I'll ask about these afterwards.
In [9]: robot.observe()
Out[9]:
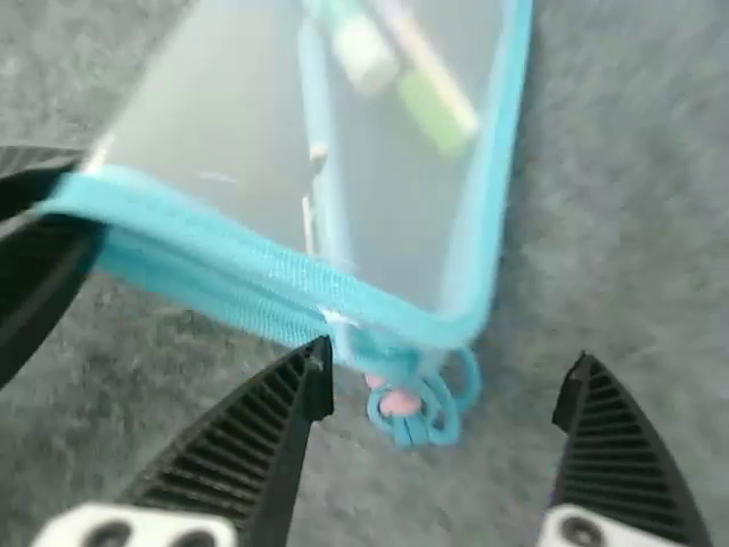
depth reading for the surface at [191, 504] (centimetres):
8
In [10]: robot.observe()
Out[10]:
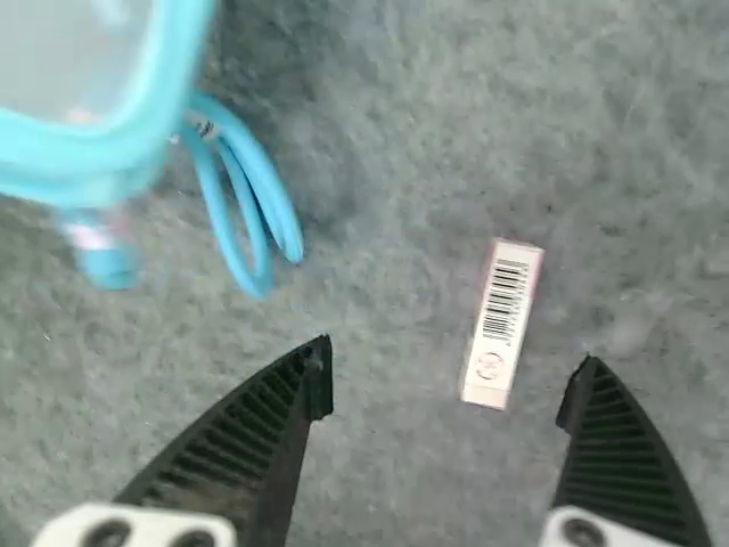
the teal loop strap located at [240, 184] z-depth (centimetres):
17
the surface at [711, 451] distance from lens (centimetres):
21
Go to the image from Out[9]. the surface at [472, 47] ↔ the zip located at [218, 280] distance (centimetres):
17
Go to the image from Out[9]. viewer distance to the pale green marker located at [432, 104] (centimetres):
25
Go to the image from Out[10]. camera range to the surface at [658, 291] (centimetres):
19
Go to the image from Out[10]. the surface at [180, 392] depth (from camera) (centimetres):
20
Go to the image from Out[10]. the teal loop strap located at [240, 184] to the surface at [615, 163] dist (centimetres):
13
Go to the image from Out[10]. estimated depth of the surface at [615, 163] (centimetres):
18
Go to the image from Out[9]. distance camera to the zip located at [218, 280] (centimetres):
18
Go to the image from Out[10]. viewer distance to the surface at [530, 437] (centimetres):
20
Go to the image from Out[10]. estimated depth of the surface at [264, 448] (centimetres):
9
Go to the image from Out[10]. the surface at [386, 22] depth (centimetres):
17
